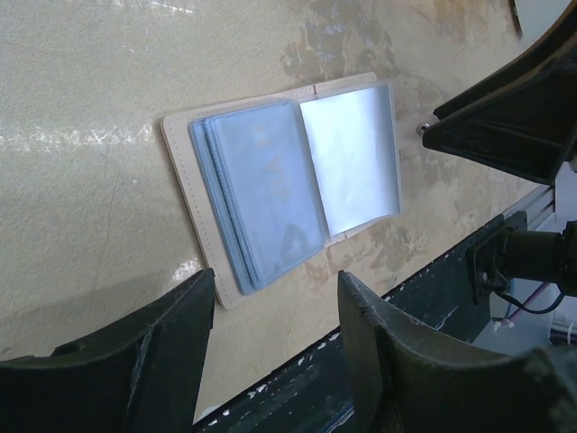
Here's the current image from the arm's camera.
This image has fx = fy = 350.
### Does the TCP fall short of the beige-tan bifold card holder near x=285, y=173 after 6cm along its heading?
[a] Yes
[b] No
a

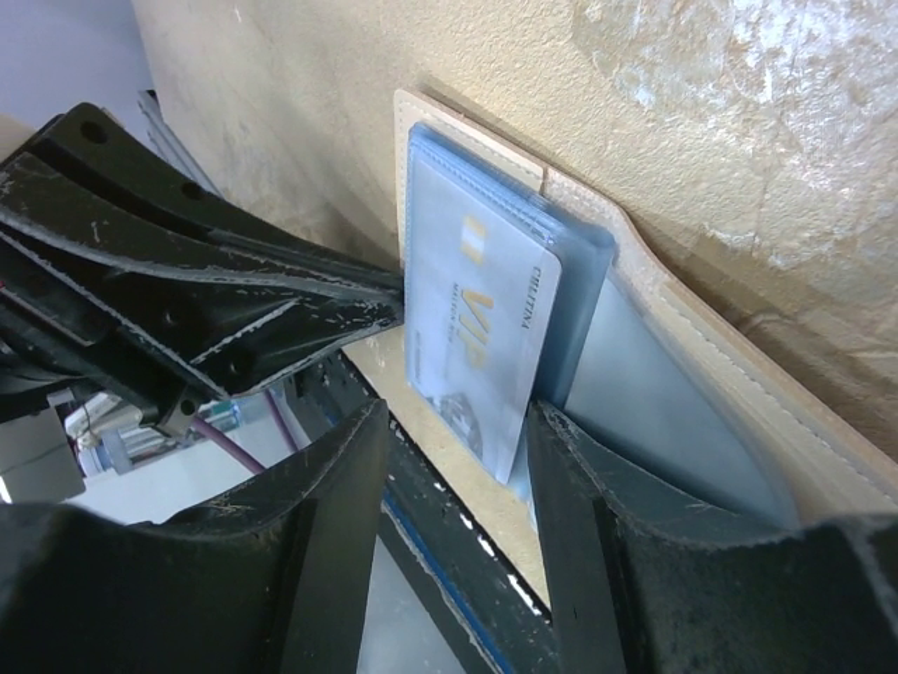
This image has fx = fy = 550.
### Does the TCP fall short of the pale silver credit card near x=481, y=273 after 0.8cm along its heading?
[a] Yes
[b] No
a

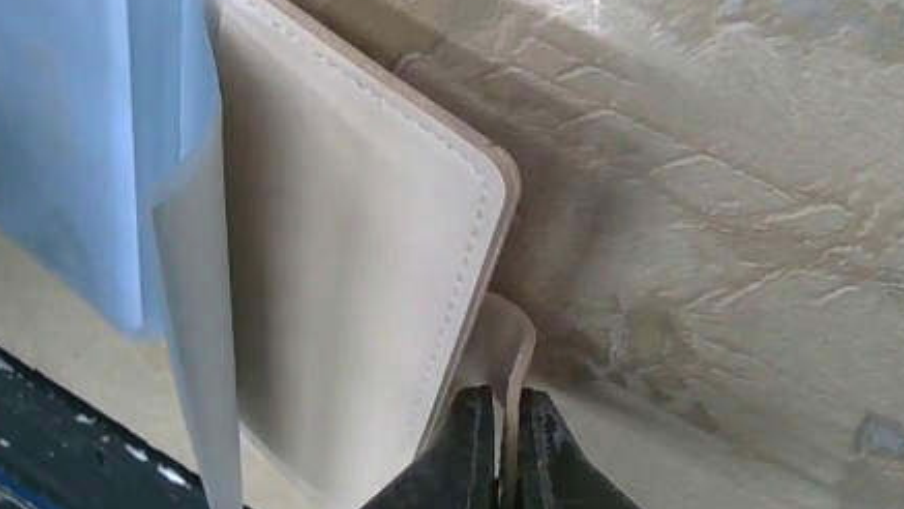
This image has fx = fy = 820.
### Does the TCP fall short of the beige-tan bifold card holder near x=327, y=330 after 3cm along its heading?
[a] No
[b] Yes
a

